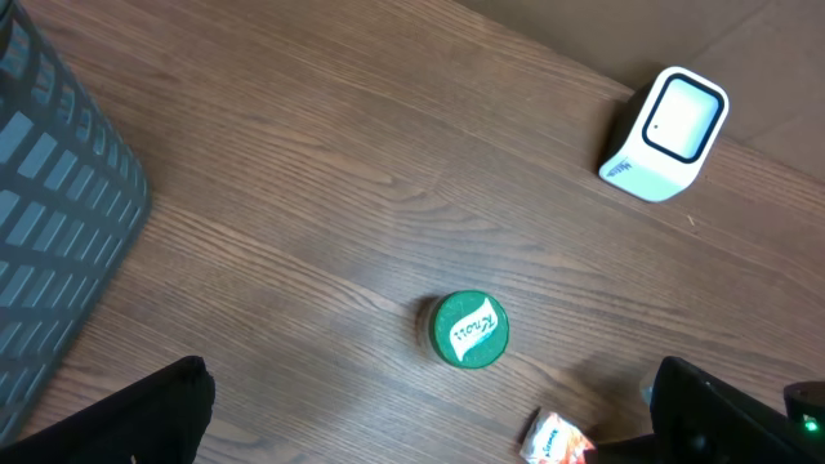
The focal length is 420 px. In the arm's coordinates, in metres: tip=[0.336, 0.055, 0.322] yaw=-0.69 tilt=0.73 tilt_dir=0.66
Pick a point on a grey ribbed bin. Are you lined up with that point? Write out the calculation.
Grey ribbed bin: at (72, 181)
Spot straight below the gripper: (346, 350)
Offset right in the image ≈ -0.181 m
Offset up in the image ≈ 0.102 m
Image right, in the arm's axes = (cos(yaw), sin(yaw)) = (cos(-0.69), sin(-0.69)) = (0.771, -0.637)
Image up, in the arm's axes = (-sin(yaw), cos(yaw)) = (0.637, 0.771)
Move = offset right × image right + offset up × image up = -0.181 × (0.771, -0.637) + 0.102 × (0.637, 0.771) = (-0.075, 0.194) m
New position = tip + move = (0.336, 0.055) + (-0.075, 0.194) = (0.261, 0.249) m
Distance to move = √((-0.075)² + 0.194²) = 0.208 m
Lined up (within 0.02 m)? 0.208 ≥ 0.02, so no
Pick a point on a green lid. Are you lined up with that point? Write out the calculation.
Green lid: at (468, 322)
Spot straight below the gripper: (346, 350)
Offset right in the image ≈ 0.095 m
Offset up in the image ≈ 0.024 m
Image right, in the arm's axes = (cos(yaw), sin(yaw)) = (cos(-0.69), sin(-0.69)) = (0.771, -0.637)
Image up, in the arm's axes = (-sin(yaw), cos(yaw)) = (0.637, 0.771)
Move = offset right × image right + offset up × image up = 0.095 × (0.771, -0.637) + 0.024 × (0.637, 0.771) = (0.089, -0.042) m
New position = tip + move = (0.336, 0.055) + (0.089, -0.042) = (0.425, 0.013) m
Distance to move = √(0.089² + (-0.042)²) = 0.098 m
Lined up (within 0.02 m)? 0.098 ≥ 0.02, so no
